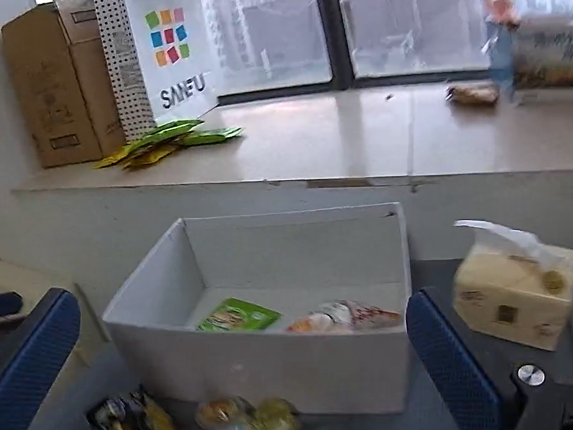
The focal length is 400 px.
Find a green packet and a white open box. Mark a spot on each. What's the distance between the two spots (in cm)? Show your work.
Green packet: at (236, 315), depth ≈ 47.7 cm
White open box: at (265, 367), depth ≈ 31.8 cm
Gap across the image ≈ 2.7 cm
Depth gap = 47.7 − 31.8 = 15.9 cm
Total distance = √(gap across the image² + depth gap²) = √(2.7² + 15.9²) = 16.1 cm
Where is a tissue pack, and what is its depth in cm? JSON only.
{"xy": [513, 293], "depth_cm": 30.9}
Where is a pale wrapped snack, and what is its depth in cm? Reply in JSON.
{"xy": [339, 318], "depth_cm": 33.3}
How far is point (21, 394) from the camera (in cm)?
7.2
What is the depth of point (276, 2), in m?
1.01
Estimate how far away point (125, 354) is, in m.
0.37
